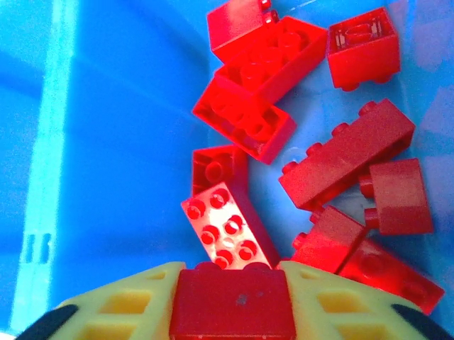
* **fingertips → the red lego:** 2.3 cm
